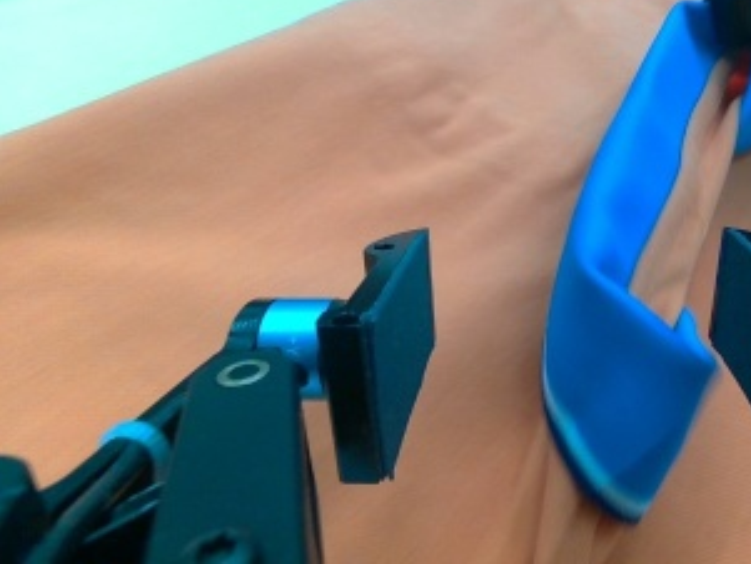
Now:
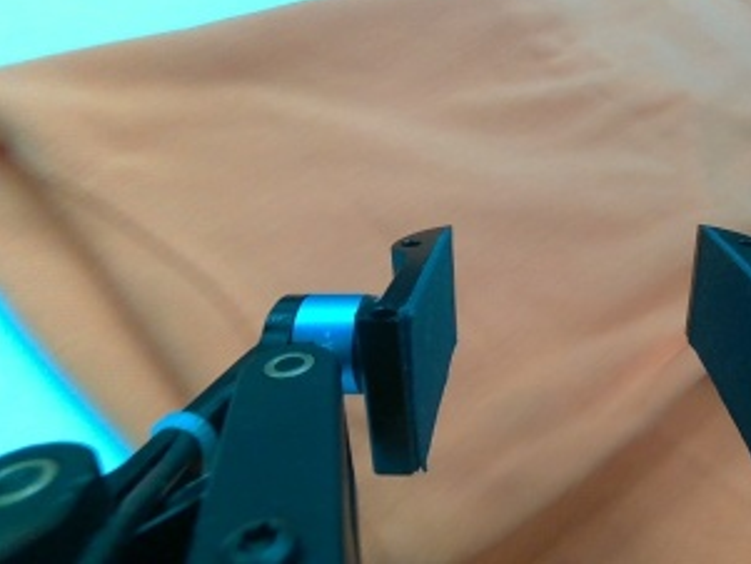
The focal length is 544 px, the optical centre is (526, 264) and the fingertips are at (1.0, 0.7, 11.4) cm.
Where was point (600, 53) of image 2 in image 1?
[497, 112]
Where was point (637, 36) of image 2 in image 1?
[541, 79]
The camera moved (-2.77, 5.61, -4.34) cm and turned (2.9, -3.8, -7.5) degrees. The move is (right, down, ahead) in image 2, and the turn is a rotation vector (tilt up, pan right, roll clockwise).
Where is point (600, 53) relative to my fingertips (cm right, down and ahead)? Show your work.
Same point in image 1: (497, 112)
Lens distortion: small
With the camera's turn undone = (497, 112) rotated by (-2.9, 3.8, 7.5) degrees = (551, 141)
Shift in y = 141 − 53 = 88 px
Pixels from centre = 141 − 264 = -123 px
Depth = (focal length × move down − pixels from centre × move ahead) ÷ shift = (544 × 5.61 − (-123) × (-4.34)) ÷ 88 = (3051.84 − 533.82) ÷ 88 = 2518.02 ÷ 88 = 28.6 cm
Right of the camera = (x − centre x) × depth ÷ focal length = (600 − 526) × 28.6 ÷ 544 = 3.9 cm
Down from the camera = (y − centre y) × depth ÷ focal length = (53 − 264) × 28.6 ÷ 544 = -11.1 cm
Offset = (right, down, depth) − fingertips = (3.9, -11.1, 28.6) − (1.0, 0.7, 11.4) = (2.9, -11.8, 17.2) cm
Would closing now pinch that exact spot? no
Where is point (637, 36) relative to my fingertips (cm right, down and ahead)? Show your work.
Same point in image 1: (541, 79)
Lens distortion: small
With the camera's turn undone = (541, 79) rotated by (-2.9, 3.8, 7.5) degrees = (599, 114)
Shift in y = 114 − 36 = 78 px
Pixels from centre = 114 − 264 = -150 px
Depth = (focal length × move down − pixels from centre × move ahead) ÷ shift = (544 × 5.61 − (-150) × (-4.34)) ÷ 78 = (3051.84 − 651) ÷ 78 = 2400.84 ÷ 78 = 30.8 cm
Right of the camera = (x − centre x) × depth ÷ focal length = (637 − 526) × 30.8 ÷ 544 = 6.3 cm
Down from the camera = (y − centre y) × depth ÷ focal length = (36 − 264) × 30.8 ÷ 544 = -12.9 cm
Offset = (right, down, depth) − fingertips = (6.3, -12.9, 30.8) − (1.0, 0.7, 11.4) = (5.3, -13.6, 19.4) cm
Would closing now pinch that exact spot? no
